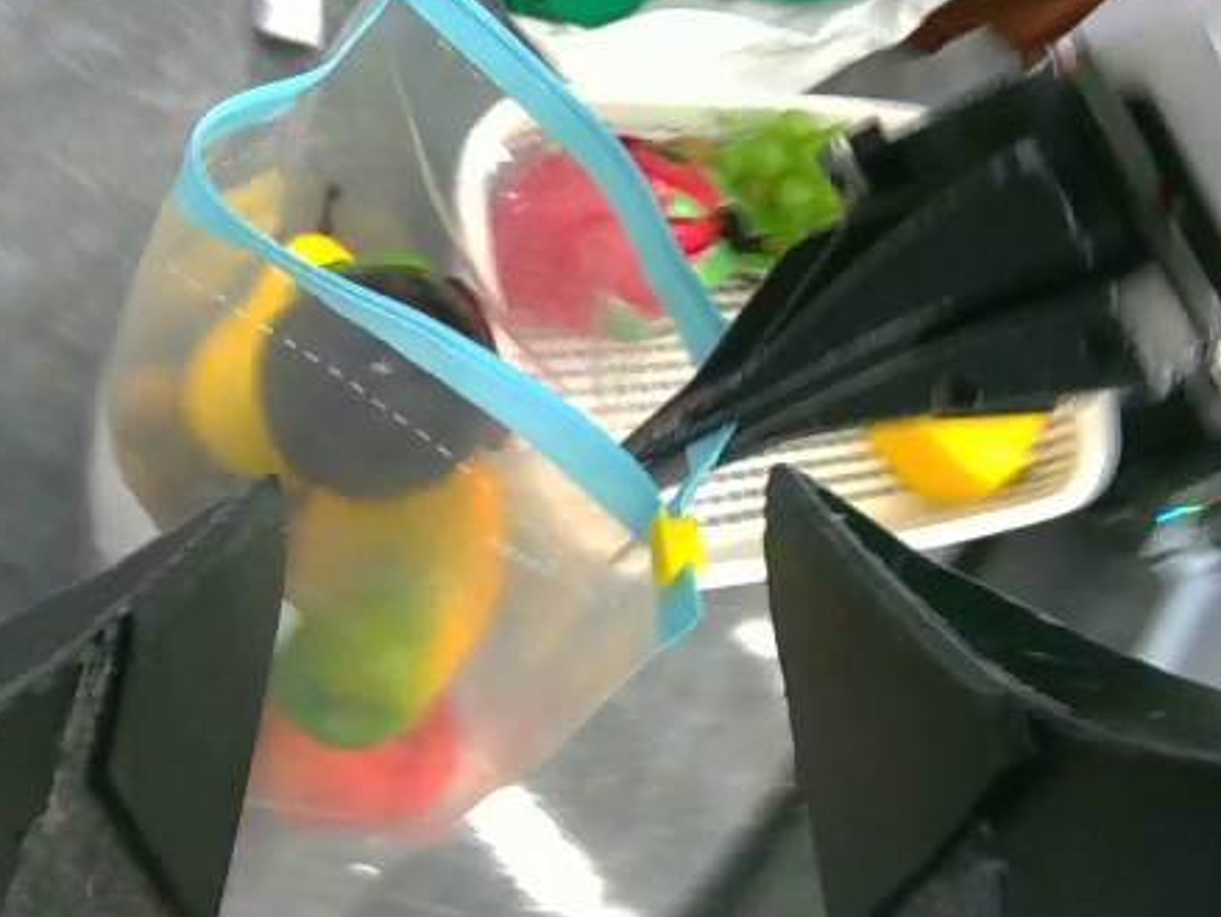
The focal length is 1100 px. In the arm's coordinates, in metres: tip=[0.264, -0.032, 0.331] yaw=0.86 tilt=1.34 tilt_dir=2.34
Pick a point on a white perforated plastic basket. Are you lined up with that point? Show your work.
White perforated plastic basket: pixel (620, 377)
Where the gripper would land, going straight down: (228, 748)
Error right in the picture ≈ 0.173 m
Error up in the picture ≈ 0.184 m
Picture right, in the arm's axes = (cos(yaw), sin(yaw)) = (cos(0.86), sin(0.86)) = (0.652, 0.758)
Picture up, in the arm's axes = (-sin(yaw), cos(yaw)) = (-0.758, 0.652)
Move = error right · picture right + error up · picture up = 0.173 · (0.652, 0.758) + 0.184 · (-0.758, 0.652) = (-0.027, 0.251) m
New position = tip + move = (0.264, -0.032) + (-0.027, 0.251) = (0.237, 0.219) m
Length of the move = √((-0.027)² + 0.251²) = 0.252 m
Lined up (within 0.02 m)? 0.252 ≥ 0.02, so no
